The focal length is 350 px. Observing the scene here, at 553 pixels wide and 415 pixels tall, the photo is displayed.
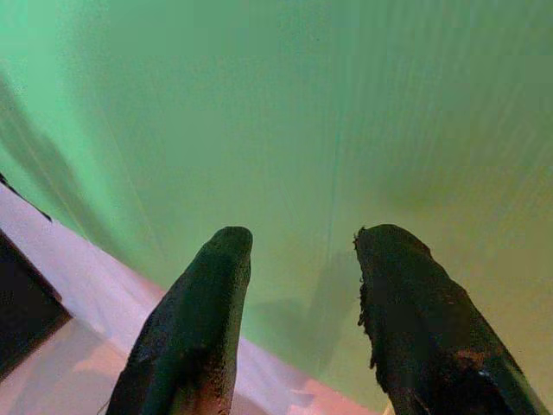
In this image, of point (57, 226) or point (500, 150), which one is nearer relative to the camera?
point (500, 150)

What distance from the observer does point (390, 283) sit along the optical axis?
7.7 cm

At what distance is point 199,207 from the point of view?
0.175 m

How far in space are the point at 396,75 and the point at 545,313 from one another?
0.082 meters

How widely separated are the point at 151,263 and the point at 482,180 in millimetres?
240

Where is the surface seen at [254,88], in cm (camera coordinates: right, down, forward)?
(-0.6, -3.7, 10.9)

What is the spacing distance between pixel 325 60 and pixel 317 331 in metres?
0.142

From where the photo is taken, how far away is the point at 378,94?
0.089 metres

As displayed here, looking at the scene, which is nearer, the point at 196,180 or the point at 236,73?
the point at 236,73

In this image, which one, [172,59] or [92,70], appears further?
[92,70]

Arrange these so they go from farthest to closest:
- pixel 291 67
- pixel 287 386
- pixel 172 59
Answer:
pixel 287 386, pixel 172 59, pixel 291 67

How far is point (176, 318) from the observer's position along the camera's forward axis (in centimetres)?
6.4

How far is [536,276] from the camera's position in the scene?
0.095m

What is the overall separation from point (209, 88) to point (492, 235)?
3.91 inches

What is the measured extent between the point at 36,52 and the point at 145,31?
0.087 meters

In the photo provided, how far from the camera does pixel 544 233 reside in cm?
8.7

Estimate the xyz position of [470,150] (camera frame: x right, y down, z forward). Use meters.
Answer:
(0.048, -0.014, 0.084)

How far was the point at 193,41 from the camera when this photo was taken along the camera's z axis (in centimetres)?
11.1

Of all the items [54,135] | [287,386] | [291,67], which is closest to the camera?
[291,67]

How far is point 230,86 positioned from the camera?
115 millimetres

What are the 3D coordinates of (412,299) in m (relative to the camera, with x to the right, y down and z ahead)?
(0.027, 0.018, 0.068)

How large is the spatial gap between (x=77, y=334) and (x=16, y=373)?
14.5 centimetres

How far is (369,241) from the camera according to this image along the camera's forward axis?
9.5 centimetres
